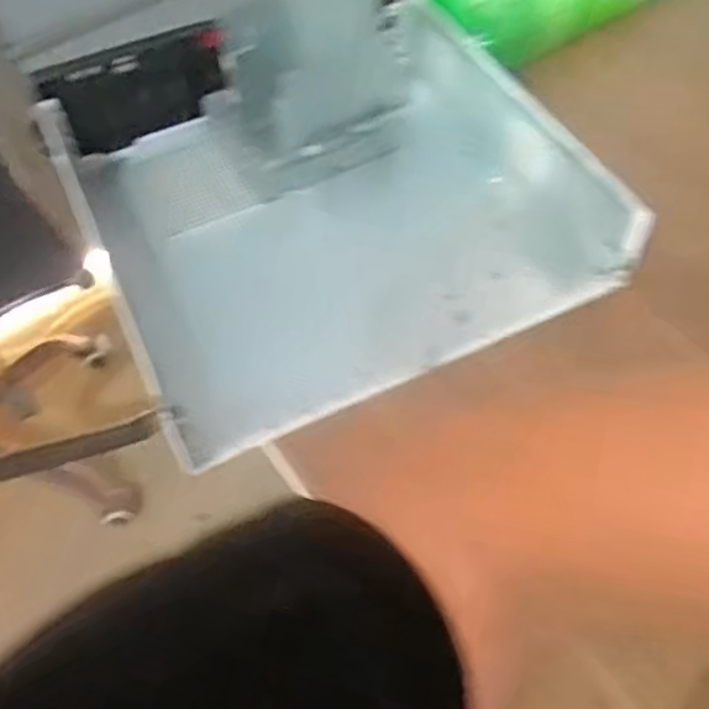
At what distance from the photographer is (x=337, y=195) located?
0.596 meters

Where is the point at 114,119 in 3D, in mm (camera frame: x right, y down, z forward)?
(-195, -191, 612)

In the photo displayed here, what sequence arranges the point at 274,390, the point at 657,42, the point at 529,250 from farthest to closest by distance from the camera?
the point at 657,42, the point at 529,250, the point at 274,390

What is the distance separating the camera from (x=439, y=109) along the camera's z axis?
62.7cm

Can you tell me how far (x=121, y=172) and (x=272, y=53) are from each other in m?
0.155

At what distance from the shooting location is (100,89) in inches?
23.62

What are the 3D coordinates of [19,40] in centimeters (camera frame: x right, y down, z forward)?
(-52.5, -49.2, 117.5)

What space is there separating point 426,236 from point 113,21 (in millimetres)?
963

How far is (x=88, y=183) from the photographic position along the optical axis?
23.94 inches

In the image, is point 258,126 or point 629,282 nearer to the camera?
point 629,282

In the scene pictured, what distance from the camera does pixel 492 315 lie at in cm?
52.9

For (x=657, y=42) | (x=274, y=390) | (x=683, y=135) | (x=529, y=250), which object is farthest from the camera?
(x=657, y=42)

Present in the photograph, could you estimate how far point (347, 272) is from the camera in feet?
1.819

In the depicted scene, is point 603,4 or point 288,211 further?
point 603,4

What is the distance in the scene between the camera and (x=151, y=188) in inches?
24.22

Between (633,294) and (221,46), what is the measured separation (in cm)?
35.5

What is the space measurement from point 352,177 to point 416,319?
14.8 cm

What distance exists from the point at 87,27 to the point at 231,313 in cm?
95.2

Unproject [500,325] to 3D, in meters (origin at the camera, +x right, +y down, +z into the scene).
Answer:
(0.100, -0.020, 0.521)

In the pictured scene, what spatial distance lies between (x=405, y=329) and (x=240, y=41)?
0.856 ft

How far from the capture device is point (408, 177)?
60.4cm

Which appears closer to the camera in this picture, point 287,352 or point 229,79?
point 287,352

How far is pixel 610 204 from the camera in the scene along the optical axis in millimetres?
510
